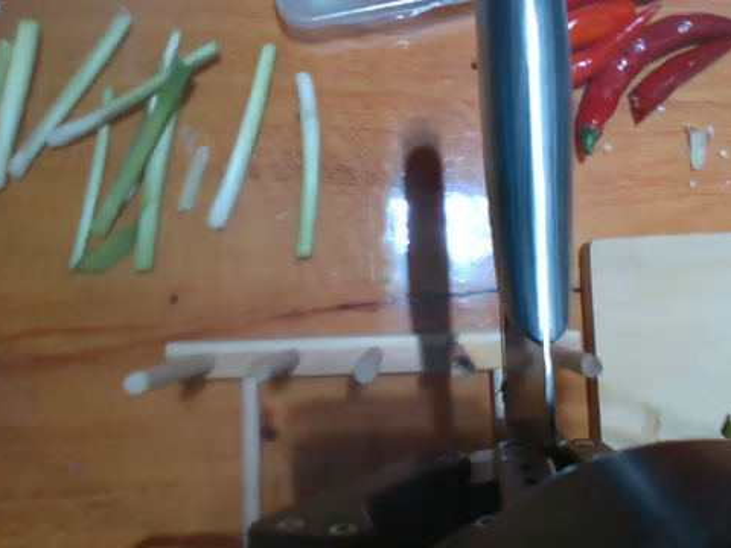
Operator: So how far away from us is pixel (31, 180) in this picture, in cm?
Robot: about 38 cm
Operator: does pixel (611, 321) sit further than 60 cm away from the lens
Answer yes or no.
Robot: no
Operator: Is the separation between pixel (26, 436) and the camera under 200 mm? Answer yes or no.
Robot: no
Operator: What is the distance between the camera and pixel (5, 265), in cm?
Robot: about 38 cm
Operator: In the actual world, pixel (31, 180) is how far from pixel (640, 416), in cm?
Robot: about 34 cm
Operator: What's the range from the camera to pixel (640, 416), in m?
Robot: about 0.34 m
